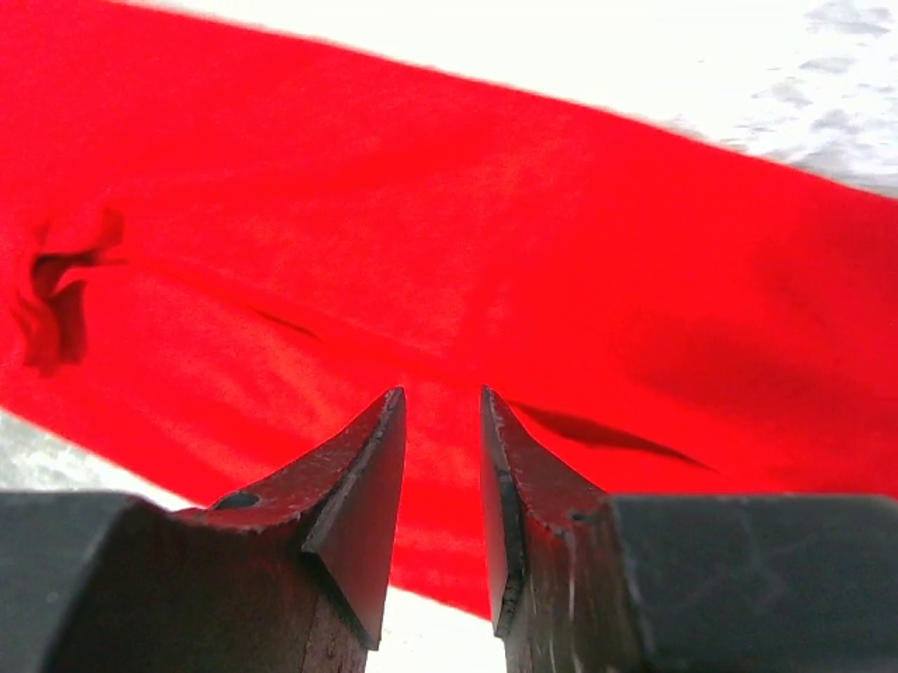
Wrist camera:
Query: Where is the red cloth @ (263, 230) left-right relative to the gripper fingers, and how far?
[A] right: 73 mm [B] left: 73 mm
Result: B
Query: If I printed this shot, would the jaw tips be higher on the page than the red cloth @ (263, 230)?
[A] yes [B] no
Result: B
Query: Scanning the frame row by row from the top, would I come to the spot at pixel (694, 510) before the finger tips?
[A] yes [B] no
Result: B
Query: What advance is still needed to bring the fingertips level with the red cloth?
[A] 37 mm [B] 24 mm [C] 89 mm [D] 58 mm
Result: C
